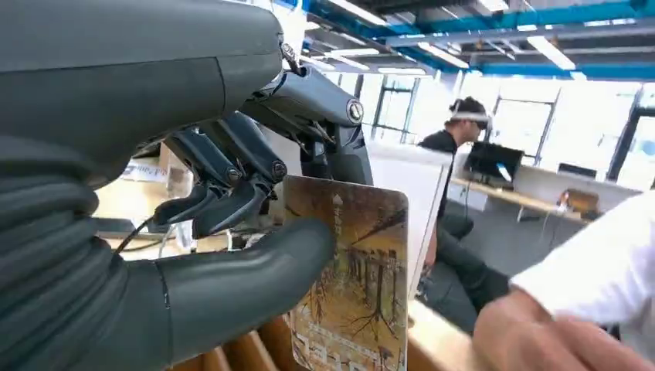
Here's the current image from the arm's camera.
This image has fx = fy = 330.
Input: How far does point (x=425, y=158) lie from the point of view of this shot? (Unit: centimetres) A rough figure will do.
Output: 46
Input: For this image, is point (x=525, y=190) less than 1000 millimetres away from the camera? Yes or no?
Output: no
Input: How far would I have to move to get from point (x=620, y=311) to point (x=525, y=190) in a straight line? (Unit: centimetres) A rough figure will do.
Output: 223
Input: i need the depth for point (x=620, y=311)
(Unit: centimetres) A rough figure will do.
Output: 44
